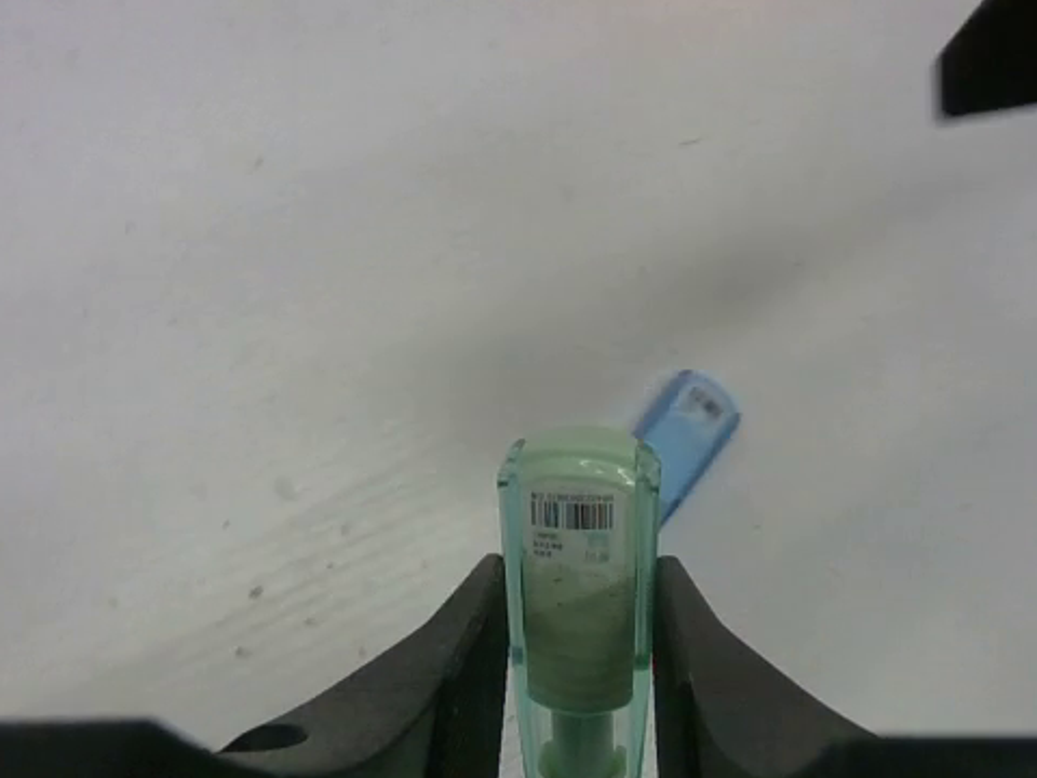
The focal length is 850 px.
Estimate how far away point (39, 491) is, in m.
0.209
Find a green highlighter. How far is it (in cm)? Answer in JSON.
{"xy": [577, 485], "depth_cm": 13.8}
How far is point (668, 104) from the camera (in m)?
0.334
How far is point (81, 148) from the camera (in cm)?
24.1
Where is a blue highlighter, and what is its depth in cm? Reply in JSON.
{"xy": [688, 424], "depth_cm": 27.2}
